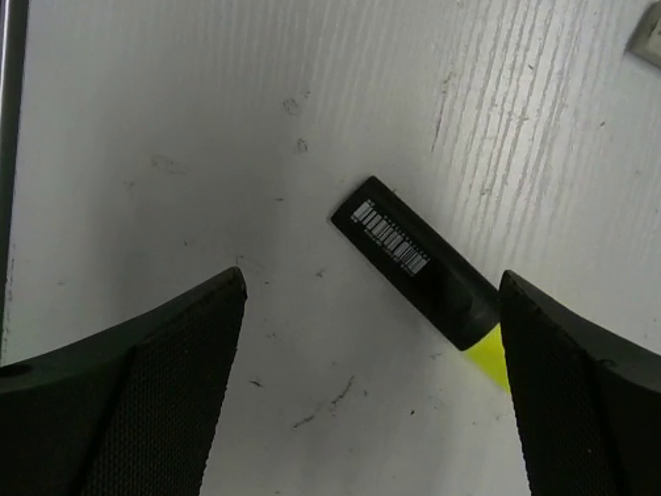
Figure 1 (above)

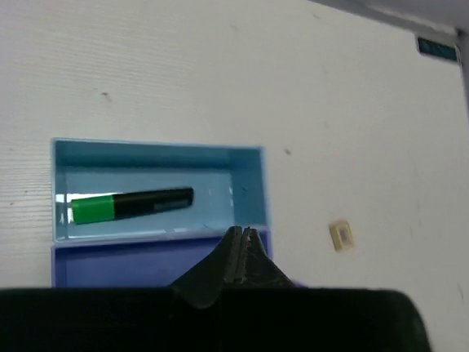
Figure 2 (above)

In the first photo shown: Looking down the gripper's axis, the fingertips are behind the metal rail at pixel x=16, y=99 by 7.7 centimeters.
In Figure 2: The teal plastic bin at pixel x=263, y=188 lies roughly 13.7 centimeters from the fingertips.
